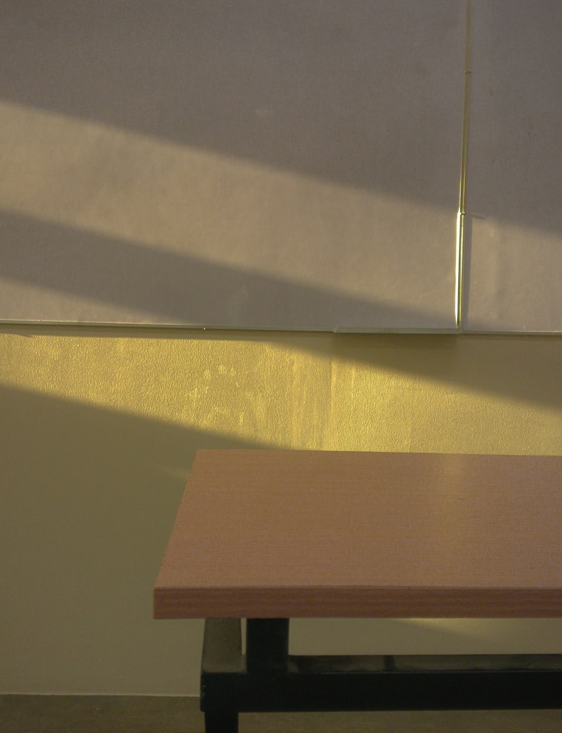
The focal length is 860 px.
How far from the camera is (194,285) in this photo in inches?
95.8

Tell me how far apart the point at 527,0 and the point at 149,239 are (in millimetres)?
1240

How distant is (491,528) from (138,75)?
1.75 metres

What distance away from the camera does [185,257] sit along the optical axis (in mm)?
2427

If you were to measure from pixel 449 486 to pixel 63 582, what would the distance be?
5.02 feet

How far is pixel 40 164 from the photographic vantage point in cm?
241

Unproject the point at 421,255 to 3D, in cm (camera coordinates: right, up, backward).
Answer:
(40, 31, -244)

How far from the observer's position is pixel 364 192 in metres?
2.42

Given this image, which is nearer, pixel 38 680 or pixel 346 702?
pixel 346 702

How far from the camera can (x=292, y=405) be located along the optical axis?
250cm

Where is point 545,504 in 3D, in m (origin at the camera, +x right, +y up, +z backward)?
(0.39, -0.20, -1.27)

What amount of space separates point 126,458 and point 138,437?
0.07 m

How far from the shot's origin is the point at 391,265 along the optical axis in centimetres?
244

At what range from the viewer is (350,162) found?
95.1 inches

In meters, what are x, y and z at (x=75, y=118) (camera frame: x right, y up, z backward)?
(-0.57, 0.69, -2.40)

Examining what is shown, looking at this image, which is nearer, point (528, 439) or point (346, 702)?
point (346, 702)

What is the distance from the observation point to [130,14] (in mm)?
2382

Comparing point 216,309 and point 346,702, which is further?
point 216,309

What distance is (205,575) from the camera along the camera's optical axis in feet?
3.00

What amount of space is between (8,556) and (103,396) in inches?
21.6

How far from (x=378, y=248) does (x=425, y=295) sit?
0.19 metres
